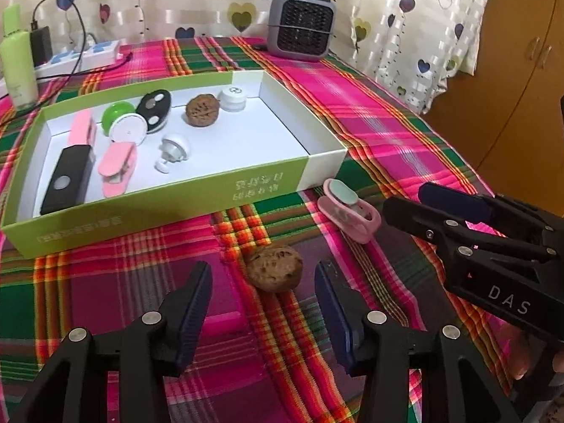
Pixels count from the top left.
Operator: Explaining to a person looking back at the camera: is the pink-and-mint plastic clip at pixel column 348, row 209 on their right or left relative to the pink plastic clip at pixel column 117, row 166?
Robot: Left
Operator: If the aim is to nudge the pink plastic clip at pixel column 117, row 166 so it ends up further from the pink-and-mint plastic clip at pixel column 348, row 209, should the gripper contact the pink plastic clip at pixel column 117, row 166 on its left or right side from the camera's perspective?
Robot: Right
